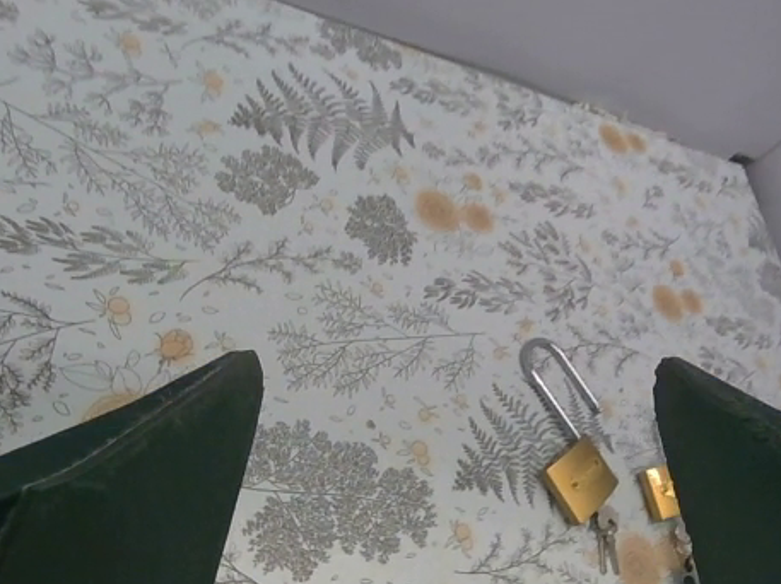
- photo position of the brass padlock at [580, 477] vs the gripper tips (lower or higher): lower
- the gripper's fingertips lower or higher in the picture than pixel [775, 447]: higher
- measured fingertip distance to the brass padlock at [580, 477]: 36 cm
